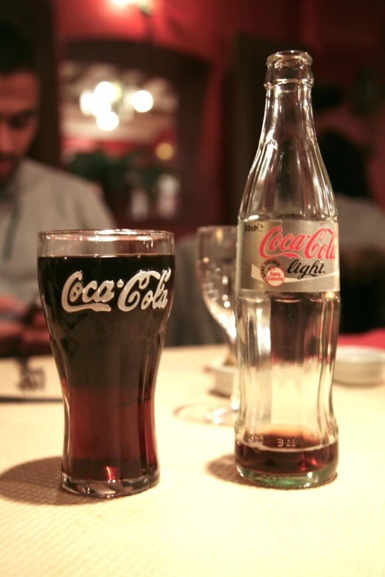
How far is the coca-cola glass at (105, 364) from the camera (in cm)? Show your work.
Edges: (105, 231), (105, 497)
True span ≈ 21.8 cm
Span in pixels = 497 - 231 = 266 px
Focal length ≈ 600 px
Distance = focal length × true span / span in pixels = 600 × 21.8 / 266 = 49.2 cm
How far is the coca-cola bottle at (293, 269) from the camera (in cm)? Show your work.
Edges: (288, 51), (288, 486)
True span ≈ 38.7 cm
Span in pixels = 486 - 51 = 435 px
Distance = focal length × true span / span in pixels = 600 × 38.7 / 435 = 53.4 cm
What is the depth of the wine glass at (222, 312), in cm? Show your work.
Edges: (230, 226), (204, 422)
True span ≈ 26.0 cm
Span in pixels = √((230 - 204)² + (422 - 226)²) = 198 px
Distance = focal length × true span / span in pixels = 600 × 26.0 / 198 = 78.8 cm
